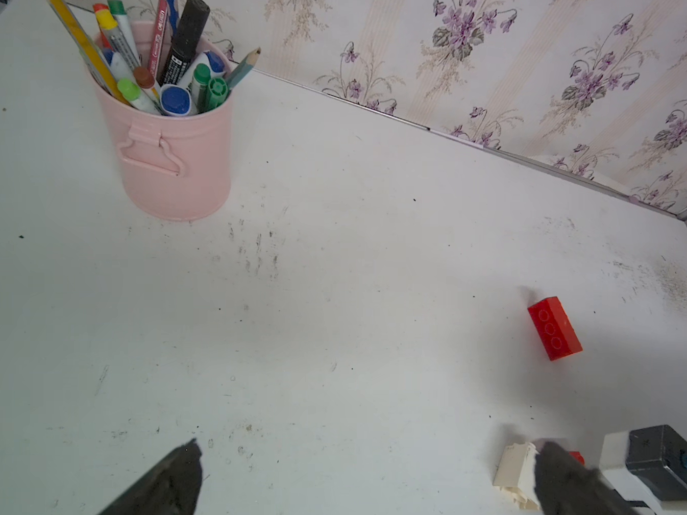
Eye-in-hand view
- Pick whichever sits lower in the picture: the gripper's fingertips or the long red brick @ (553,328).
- the gripper's fingertips
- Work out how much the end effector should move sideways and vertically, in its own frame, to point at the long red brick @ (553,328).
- right by 22 cm and down by 15 cm
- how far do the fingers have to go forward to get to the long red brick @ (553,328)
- ~27 cm
